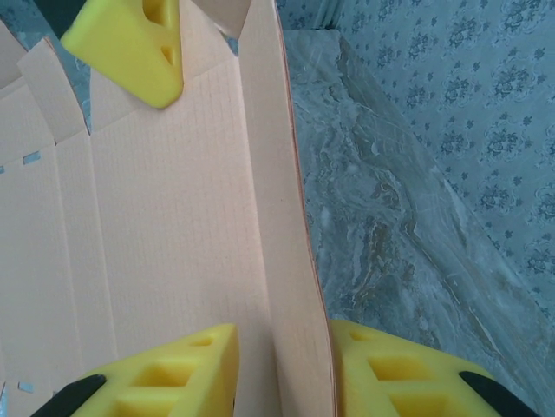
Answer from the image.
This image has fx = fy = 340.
<question>Which is nearer to the camera, would you say: the spot at (292, 57) or the spot at (175, 232)?
[A] the spot at (175, 232)
[B] the spot at (292, 57)</question>
<answer>[A] the spot at (175, 232)</answer>
<question>Depth to the spot at (98, 294), please.
[A] 10 cm
[B] 29 cm
[C] 5 cm
[D] 17 cm</question>
<answer>[D] 17 cm</answer>
<question>is the spot at (122, 95) more distant from the lens than the spot at (387, 283)
[A] Yes
[B] No</question>
<answer>[B] No</answer>
